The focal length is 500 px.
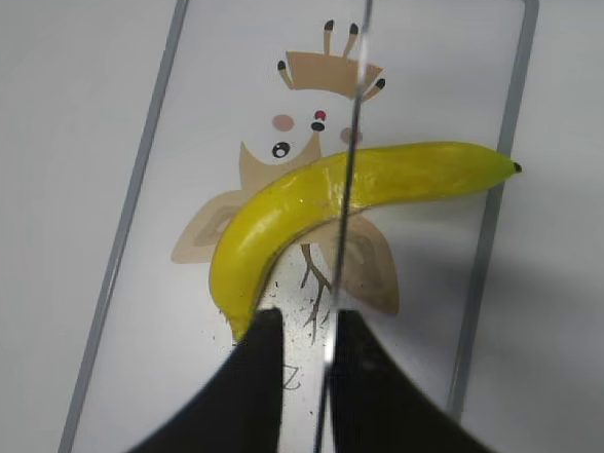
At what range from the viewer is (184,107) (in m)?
0.322

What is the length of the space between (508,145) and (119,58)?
253mm

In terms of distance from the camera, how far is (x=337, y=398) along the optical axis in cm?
11.0

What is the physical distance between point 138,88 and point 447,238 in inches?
8.59

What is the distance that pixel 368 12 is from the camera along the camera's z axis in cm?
31.2

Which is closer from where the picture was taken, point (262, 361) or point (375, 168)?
point (262, 361)

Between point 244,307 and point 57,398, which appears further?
point 57,398

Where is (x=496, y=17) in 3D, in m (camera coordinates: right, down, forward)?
(0.117, -0.125, 0.303)

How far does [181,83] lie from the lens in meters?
0.323

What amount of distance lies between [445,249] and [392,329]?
0.183ft

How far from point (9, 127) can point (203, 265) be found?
0.165 meters

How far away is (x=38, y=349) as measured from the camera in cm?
32.8

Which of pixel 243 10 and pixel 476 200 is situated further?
pixel 243 10

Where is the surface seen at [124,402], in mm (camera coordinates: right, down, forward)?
(-109, 108, 314)

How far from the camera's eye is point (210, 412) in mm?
77

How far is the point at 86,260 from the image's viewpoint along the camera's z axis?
327mm

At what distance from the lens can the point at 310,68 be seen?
313 millimetres

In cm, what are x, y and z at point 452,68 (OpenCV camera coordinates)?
(9.0, -9.5, 30.3)

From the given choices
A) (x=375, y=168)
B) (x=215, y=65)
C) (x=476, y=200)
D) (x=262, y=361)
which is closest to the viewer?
(x=262, y=361)

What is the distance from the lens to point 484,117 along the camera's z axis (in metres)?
0.299

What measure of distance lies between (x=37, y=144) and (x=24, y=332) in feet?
0.405

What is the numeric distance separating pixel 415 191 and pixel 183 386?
181 mm

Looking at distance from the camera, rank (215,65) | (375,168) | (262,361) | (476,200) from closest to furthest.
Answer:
(262,361) < (375,168) < (476,200) < (215,65)
